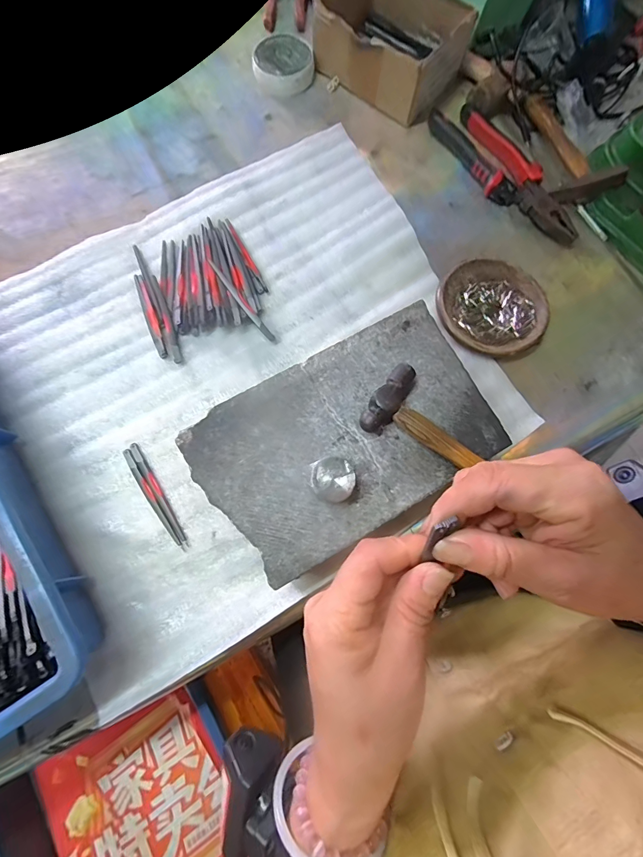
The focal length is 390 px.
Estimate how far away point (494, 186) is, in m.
0.443
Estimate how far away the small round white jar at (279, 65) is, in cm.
49.1
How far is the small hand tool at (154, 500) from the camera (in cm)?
35.6
